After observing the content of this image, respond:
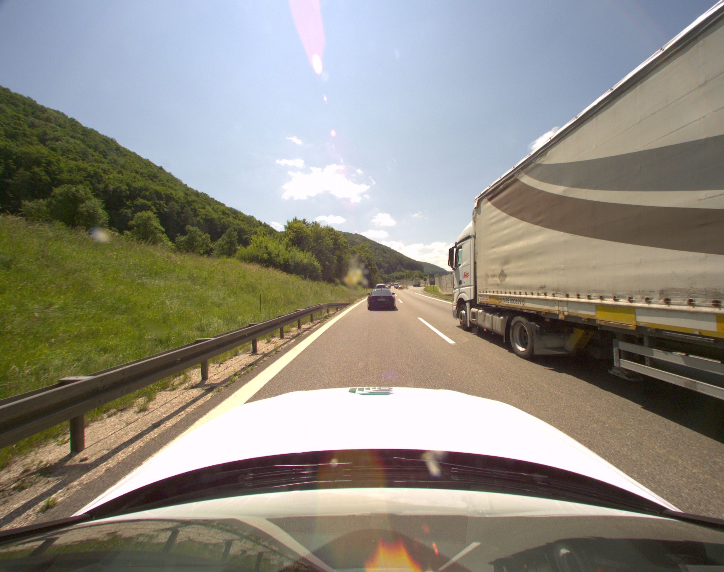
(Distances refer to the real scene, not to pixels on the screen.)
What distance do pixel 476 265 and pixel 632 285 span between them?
4.86 metres

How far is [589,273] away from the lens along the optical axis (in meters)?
3.89

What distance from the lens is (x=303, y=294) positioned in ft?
79.0

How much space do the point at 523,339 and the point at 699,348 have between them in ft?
8.63

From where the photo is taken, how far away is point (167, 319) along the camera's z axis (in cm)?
830

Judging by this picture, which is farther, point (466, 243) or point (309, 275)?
point (309, 275)

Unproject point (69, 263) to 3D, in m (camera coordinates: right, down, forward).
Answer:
(-8.99, -0.63, 8.19)

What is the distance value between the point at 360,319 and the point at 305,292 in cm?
1296

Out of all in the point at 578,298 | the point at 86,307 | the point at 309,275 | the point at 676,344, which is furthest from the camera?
the point at 309,275

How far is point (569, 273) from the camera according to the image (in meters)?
4.25

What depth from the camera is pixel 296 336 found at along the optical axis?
8.58 metres

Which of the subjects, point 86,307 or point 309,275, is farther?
point 309,275

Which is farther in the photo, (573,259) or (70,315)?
(70,315)

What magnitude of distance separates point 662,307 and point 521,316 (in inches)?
130

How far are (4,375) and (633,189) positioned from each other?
8.89 metres

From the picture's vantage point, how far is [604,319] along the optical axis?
3.67m

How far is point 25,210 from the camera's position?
49.3 m

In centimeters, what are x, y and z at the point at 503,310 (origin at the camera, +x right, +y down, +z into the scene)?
(375, 70, 745)

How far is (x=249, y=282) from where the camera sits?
17.4 metres

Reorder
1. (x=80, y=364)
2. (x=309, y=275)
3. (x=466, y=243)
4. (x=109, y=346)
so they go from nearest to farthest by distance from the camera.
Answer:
(x=80, y=364) → (x=109, y=346) → (x=466, y=243) → (x=309, y=275)

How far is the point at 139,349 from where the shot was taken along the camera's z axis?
20.2 ft

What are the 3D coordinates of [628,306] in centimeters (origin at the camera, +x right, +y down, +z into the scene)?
(319, 27, 331)

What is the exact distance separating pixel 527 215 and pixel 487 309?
3044mm
